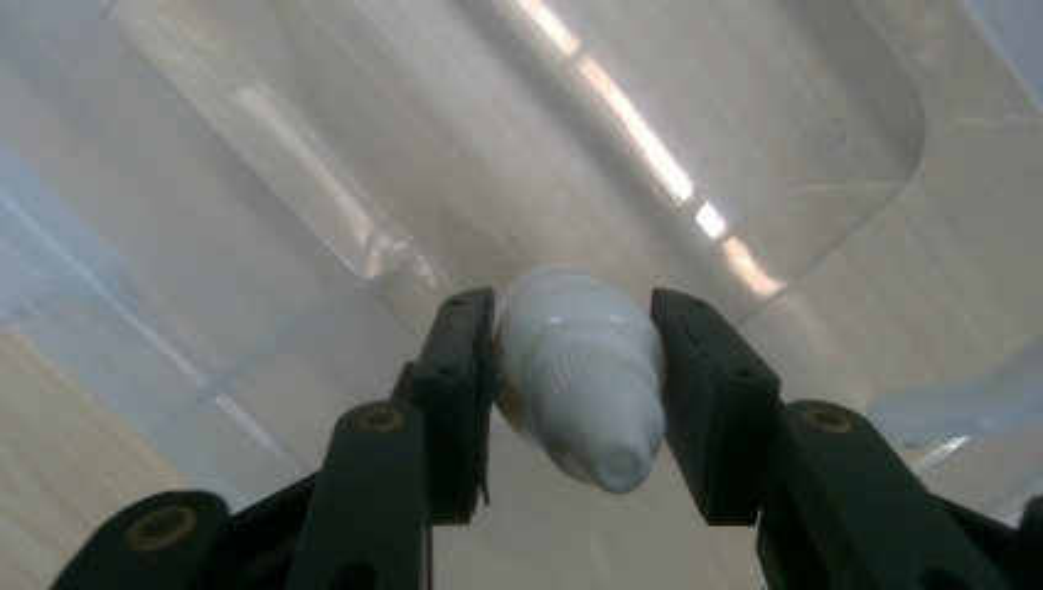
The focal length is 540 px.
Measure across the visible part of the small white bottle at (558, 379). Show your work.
Physical size ~ 2.7 cm
Opposite edges: (498, 379), (662, 379)
Size in pixels = 662 - 498 = 164 px
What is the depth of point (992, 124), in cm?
17.2
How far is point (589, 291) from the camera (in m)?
0.091
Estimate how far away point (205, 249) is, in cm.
18.2
